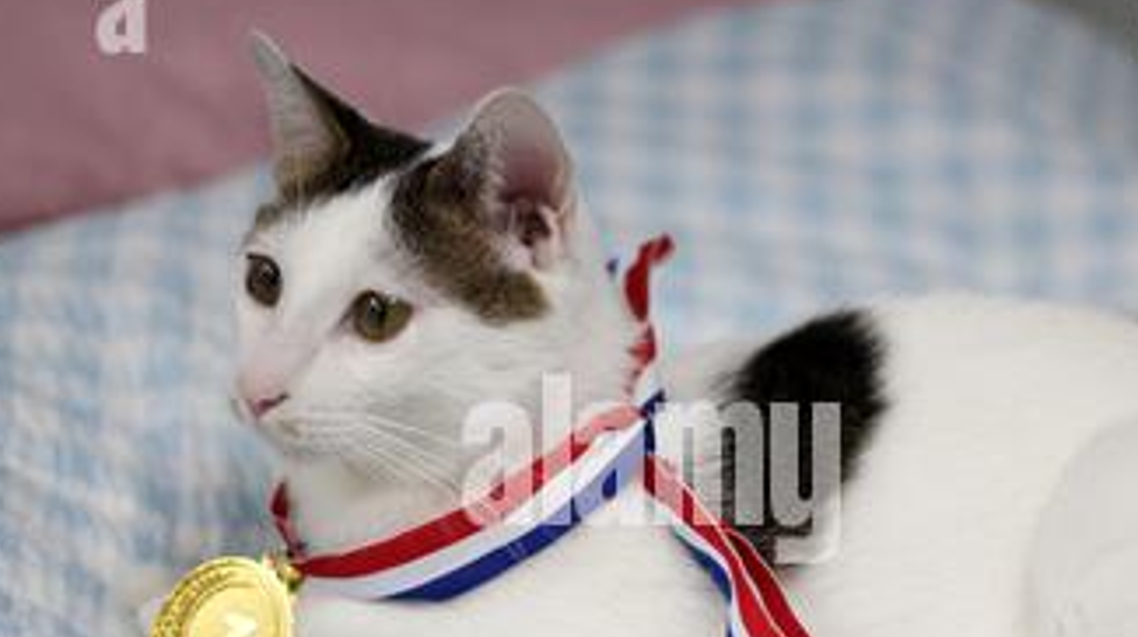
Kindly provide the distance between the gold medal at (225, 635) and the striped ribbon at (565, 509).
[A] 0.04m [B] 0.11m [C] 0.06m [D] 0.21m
B
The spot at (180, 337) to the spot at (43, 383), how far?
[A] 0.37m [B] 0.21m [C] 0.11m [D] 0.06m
D
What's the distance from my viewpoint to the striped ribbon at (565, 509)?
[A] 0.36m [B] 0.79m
B
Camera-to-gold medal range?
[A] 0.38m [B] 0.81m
B
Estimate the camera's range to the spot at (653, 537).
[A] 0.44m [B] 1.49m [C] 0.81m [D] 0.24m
C
